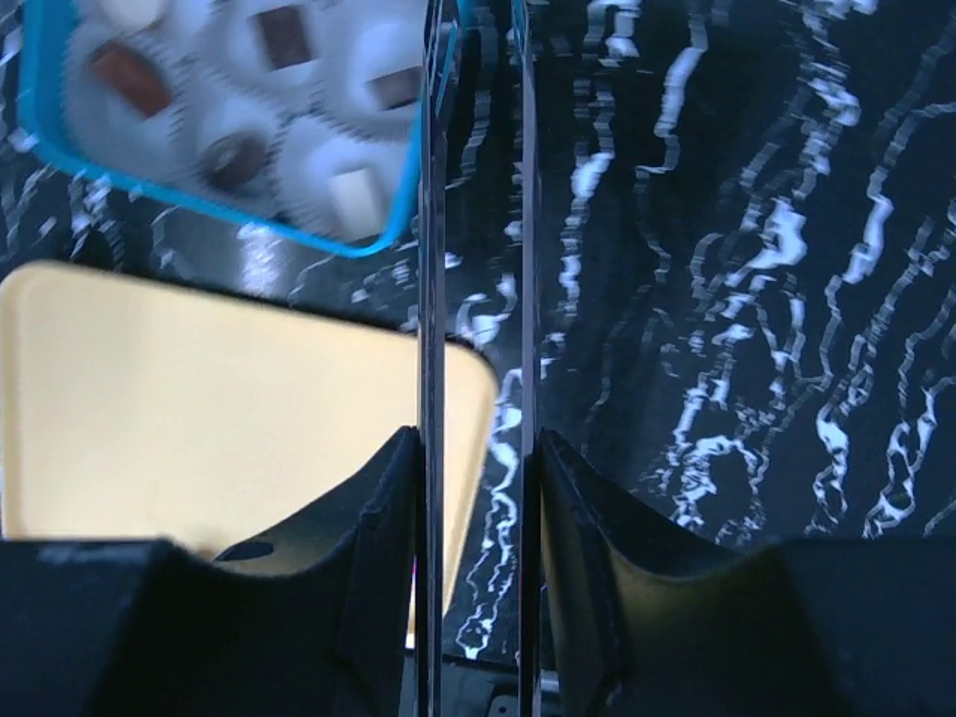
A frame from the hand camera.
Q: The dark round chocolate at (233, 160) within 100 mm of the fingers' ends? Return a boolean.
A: false
